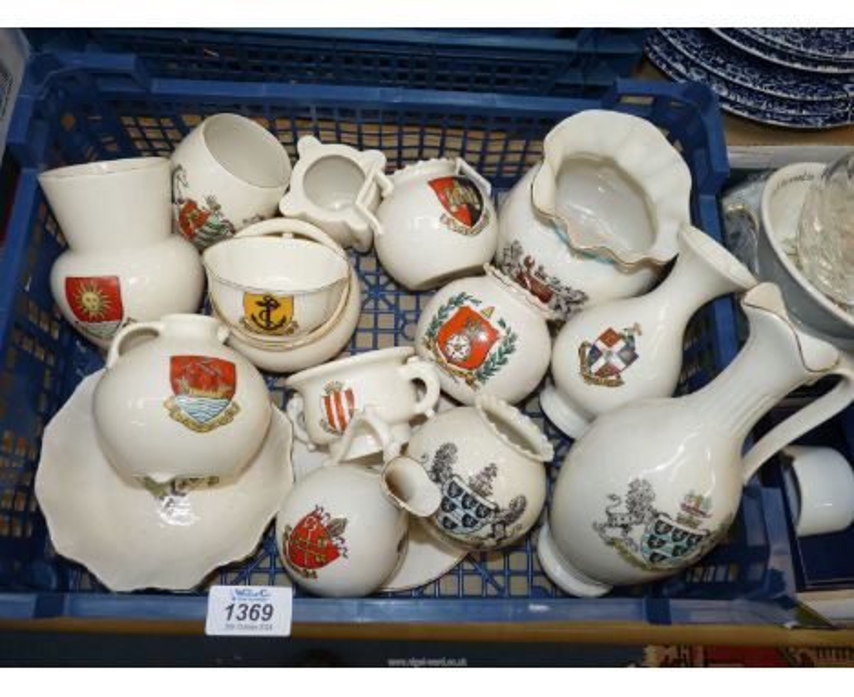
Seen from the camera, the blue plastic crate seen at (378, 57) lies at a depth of 70.0 cm.
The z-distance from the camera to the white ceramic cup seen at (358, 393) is 62.6 cm.
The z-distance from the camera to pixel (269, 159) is 68.7 cm.
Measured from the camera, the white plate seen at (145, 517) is 65.3 cm away.
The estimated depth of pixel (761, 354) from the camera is 53.6 cm.
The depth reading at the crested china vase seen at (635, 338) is 60.2 cm.
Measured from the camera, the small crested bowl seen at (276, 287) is 64.9 cm away.
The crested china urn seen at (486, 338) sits 62.1 cm from the camera.
